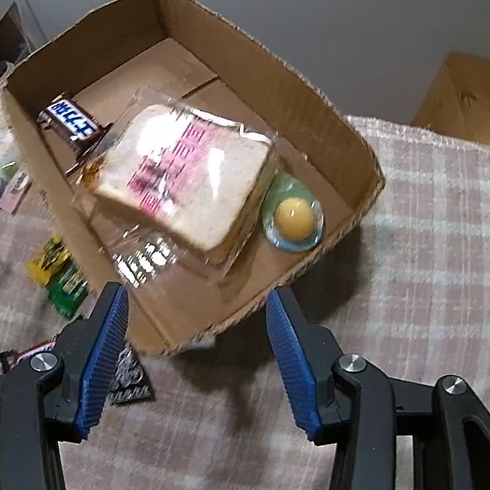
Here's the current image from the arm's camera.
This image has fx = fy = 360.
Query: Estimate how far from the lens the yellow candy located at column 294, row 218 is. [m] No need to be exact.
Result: 0.22 m
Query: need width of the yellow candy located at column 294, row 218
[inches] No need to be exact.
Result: 1 in
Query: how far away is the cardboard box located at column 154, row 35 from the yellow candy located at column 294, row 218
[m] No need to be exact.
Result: 0.23 m
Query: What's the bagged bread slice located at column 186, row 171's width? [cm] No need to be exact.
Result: 10 cm
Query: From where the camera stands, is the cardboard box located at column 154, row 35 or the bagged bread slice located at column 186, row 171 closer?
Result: The bagged bread slice
